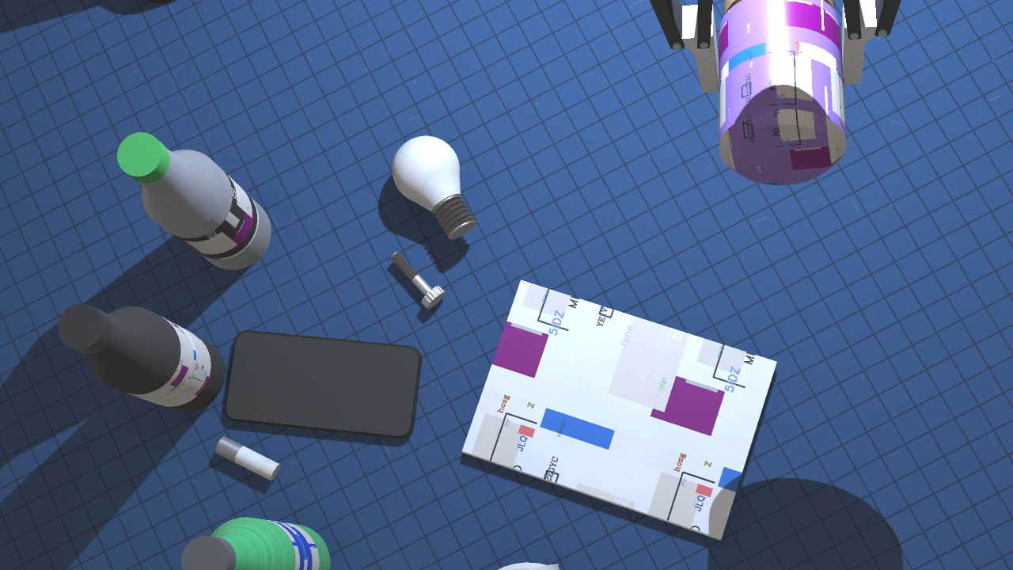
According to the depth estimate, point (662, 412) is one hundred fourteen centimetres from the camera.
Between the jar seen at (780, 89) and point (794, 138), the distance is three centimetres.
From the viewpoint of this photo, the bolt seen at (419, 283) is one hundred eighteen centimetres away.
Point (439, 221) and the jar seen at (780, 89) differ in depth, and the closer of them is the jar seen at (780, 89).
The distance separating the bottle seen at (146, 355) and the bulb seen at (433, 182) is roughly twenty-six centimetres.
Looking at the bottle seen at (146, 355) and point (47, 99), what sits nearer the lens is the bottle seen at (146, 355).
